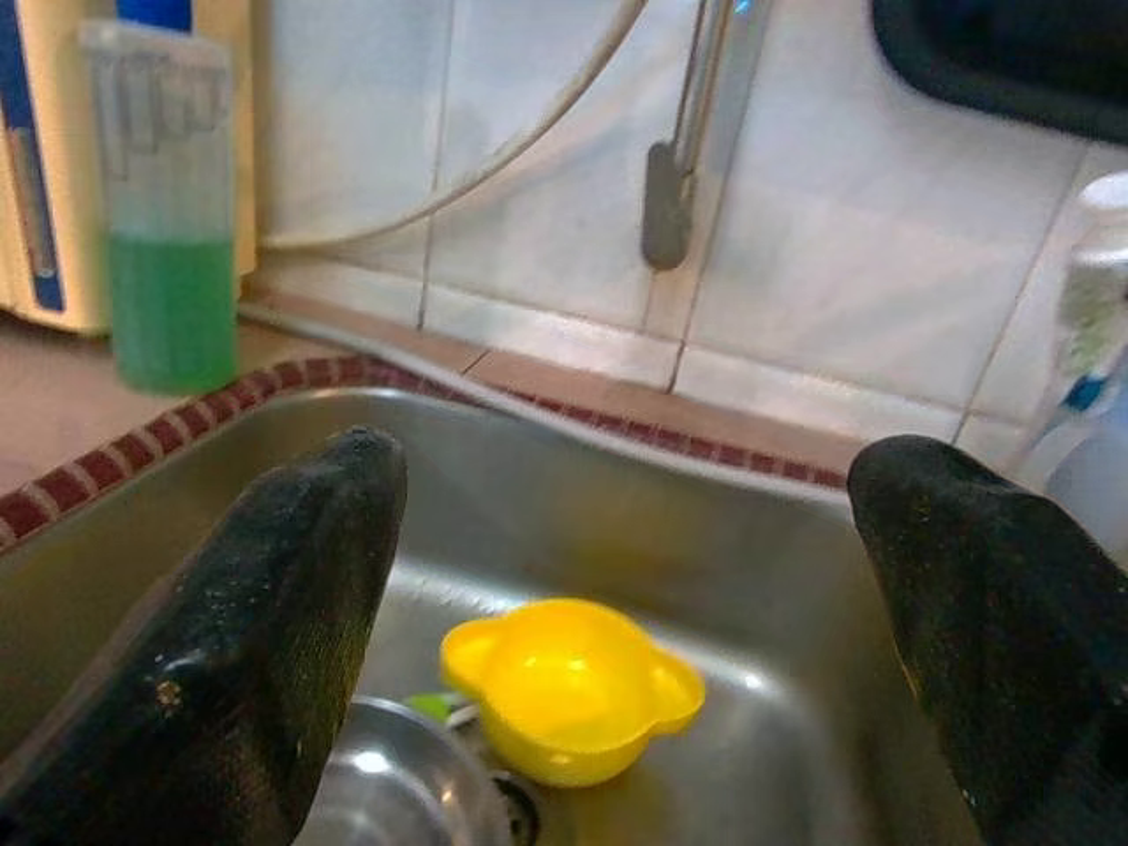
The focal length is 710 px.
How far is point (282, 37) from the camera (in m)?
0.463
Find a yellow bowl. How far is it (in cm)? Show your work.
Position in the image: (570, 684)
Opposite edges: (523, 605), (632, 766)
Size in the image = √((632 − 523)² + (766 − 605)²) = 194 px
Real size ≈ 10.7 cm
Distance = focal length × real size / size in the image = 710 × 10.7 / 194 = 39.2 cm
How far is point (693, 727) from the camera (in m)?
0.419
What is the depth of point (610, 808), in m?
0.370
